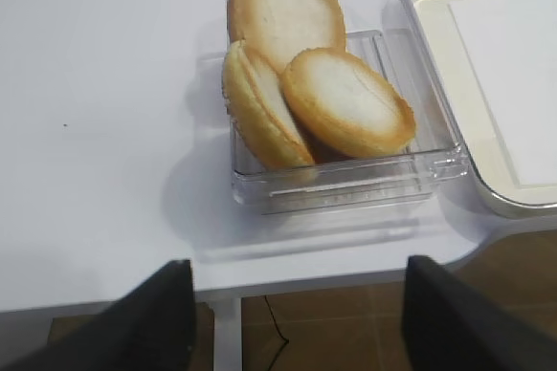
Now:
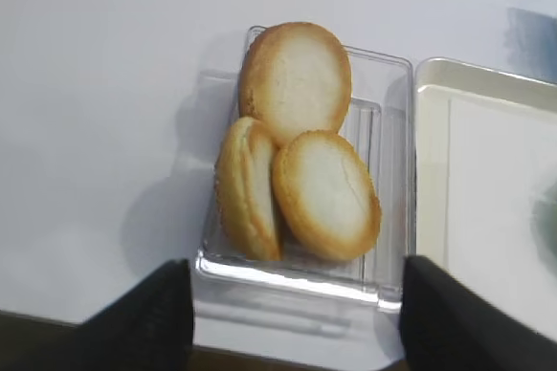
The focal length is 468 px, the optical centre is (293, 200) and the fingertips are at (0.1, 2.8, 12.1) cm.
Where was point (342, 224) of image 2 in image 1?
[371, 120]
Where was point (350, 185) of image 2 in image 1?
[369, 90]
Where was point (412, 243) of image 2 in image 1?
[454, 123]
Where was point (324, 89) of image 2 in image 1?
[315, 19]
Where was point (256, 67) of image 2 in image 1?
[239, 9]
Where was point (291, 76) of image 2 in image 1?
[277, 12]
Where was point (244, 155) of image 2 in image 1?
[244, 64]
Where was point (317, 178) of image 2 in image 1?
[330, 85]
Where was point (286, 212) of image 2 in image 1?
[308, 120]
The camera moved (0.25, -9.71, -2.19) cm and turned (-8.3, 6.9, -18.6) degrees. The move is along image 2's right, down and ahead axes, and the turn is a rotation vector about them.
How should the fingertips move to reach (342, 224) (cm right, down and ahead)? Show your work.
In image 1: (371, 120)
Lens distortion: small
With the camera's turn undone = (371, 120) rotated by (8.3, -6.9, 18.6) degrees = (349, 72)
Shift in y = 72 - 224 = -152 px
Pixels from centre = 72 - 200 = -128 px
Depth = (focal length · move down - pixels from centre · move ahead) / shift = (468 · (-9.71) - (-128) · (-2.19)) / (-152) = (-4544.28 - 280.32) / (-152) = -4824.6 / (-152) = 31.7 cm
Right of the camera = (x - centre x) · depth / focal length = (342 - 293) · 31.7 / 468 = 3.3 cm
Down from the camera = (y - centre y) · depth / focal length = (224 - 200) · 31.7 / 468 = 1.6 cm
From the fingertips = (right, down, depth) - fingertips = (3.3, 1.6, 31.7) - (0.1, 2.8, 12.1) = (3.2, -1.2, 19.6) cm
Between the fingers? no
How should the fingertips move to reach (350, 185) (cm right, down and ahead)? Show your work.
In image 1: (369, 90)
Lens distortion: small
With the camera's turn undone = (369, 90) rotated by (8.3, -6.9, 18.6) degrees = (358, 41)
Shift in y = 41 - 185 = -144 px
Pixels from centre = 41 - 200 = -159 px
Depth = (focal length · move down - pixels from centre · move ahead) / shift = (468 · (-9.71) - (-159) · (-2.19)) / (-144) = (-4544.28 - 348.21) / (-144) = -4892.49 / (-144) = 34.0 cm
Right of the camera = (x - centre x) · depth / focal length = (350 - 293) · 34.0 / 468 = 4.1 cm
Down from the camera = (y - centre y) · depth / focal length = (185 - 200) · 34.0 / 468 = -1.1 cm
From the fingertips = (right, down, depth) - fingertips = (4.1, -1.1, 34.0) - (0.1, 2.8, 12.1) = (4.0, -3.9, 21.9) cm
Between the fingers? no
